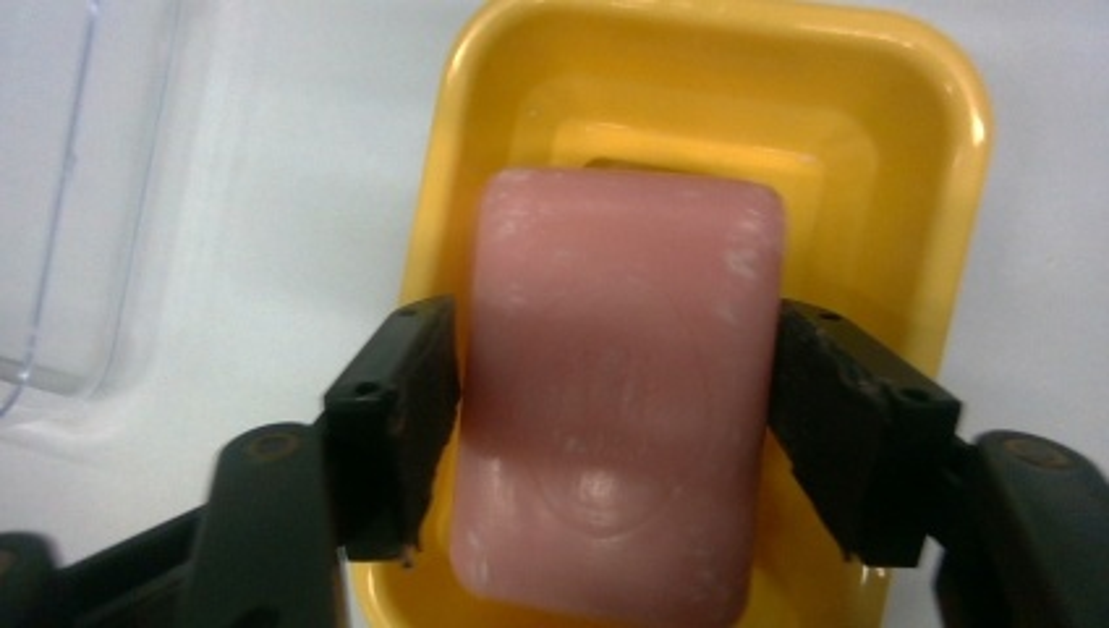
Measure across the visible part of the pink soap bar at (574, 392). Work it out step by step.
Real size ≈ 4.2 cm
Edges: (466, 383), (766, 408)
Size in pixels = √((766 - 466)² + (408 - 383)²) = 301 px
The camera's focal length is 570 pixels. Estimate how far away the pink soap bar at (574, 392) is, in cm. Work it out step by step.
Distance = focal length · real size / size in pixels = 570 · 4.2 / 301 = 8.0 cm
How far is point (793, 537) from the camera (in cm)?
9.5
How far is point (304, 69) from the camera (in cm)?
14.5
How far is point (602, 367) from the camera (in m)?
0.077
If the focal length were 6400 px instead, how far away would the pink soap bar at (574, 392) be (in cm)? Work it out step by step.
Distance = focal length · real size / size in pixels = 6400 · 4.2 / 301 = 89.3 cm
